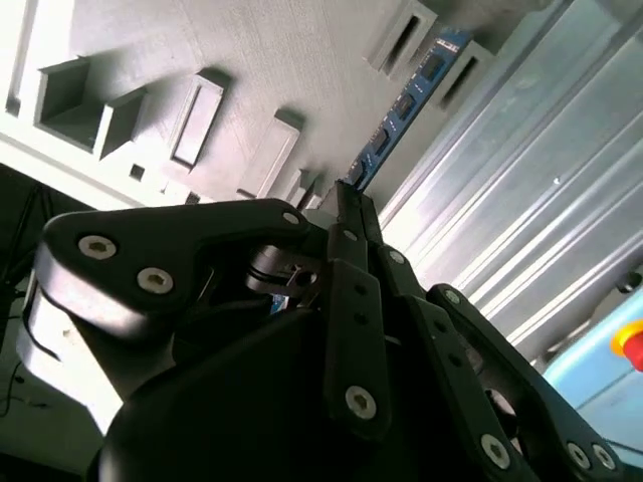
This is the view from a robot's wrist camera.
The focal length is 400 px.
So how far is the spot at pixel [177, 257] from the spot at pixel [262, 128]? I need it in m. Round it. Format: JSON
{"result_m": 0.17}
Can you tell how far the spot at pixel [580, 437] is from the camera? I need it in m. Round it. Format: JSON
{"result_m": 0.09}
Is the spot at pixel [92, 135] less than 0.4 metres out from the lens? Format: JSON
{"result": true}
